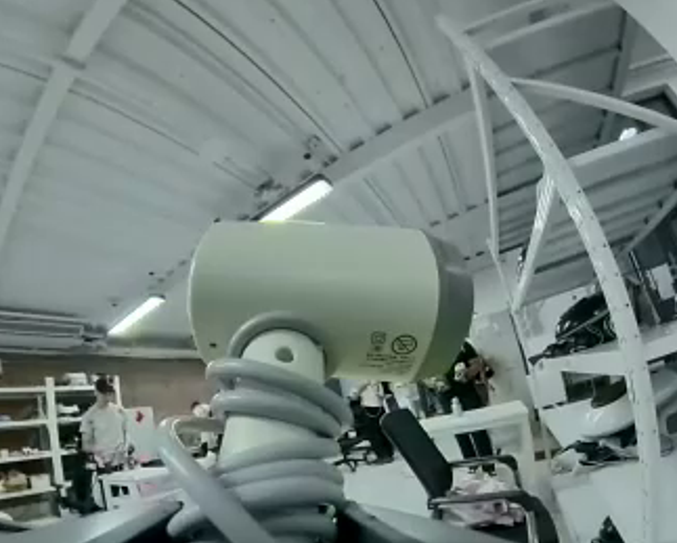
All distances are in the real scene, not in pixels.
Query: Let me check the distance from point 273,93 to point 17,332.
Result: ~12.7 ft
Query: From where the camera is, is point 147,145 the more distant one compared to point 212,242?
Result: Yes
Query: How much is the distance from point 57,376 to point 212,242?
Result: ~16.0 ft
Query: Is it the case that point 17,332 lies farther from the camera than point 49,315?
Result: No
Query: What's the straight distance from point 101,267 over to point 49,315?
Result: ~4.2 ft
